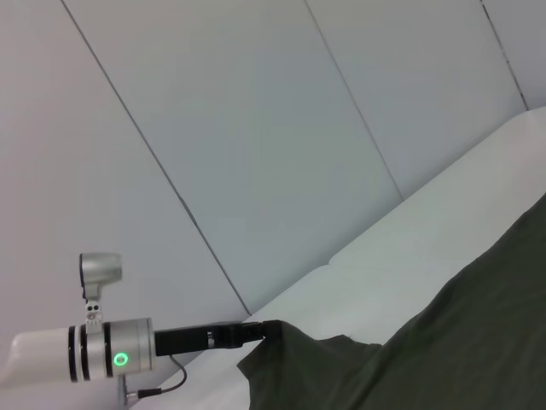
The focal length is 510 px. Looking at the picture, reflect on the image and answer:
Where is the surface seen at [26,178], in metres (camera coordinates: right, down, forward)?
(-0.357, -0.040, 0.743)

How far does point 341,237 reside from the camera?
969 mm

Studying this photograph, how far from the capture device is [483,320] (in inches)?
20.09

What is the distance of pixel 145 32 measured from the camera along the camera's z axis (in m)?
0.81

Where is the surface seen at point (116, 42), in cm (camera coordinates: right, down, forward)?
(-24.4, -25.0, 79.0)

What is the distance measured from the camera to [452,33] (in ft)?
3.50

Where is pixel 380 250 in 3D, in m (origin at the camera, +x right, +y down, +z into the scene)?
(0.165, 0.070, 0.837)

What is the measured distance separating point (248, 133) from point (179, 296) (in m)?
0.30

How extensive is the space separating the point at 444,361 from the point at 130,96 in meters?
0.59

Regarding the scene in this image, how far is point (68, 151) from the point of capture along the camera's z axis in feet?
2.51

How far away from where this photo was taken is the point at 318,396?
52.7cm

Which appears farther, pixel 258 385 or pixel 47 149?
pixel 47 149

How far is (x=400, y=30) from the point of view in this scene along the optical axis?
101.5 centimetres

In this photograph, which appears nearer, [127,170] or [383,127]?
[127,170]

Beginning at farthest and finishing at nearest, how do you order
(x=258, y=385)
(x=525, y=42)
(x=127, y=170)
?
(x=525, y=42)
(x=127, y=170)
(x=258, y=385)

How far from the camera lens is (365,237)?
3.062 feet

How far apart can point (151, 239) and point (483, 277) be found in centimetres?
49.1

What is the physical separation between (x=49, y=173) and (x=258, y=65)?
1.251 ft

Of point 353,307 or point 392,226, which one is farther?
point 392,226

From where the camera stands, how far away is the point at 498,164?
0.92 m

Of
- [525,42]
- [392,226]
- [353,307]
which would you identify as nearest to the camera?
[353,307]

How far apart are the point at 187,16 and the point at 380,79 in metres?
0.39

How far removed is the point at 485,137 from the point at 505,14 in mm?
247
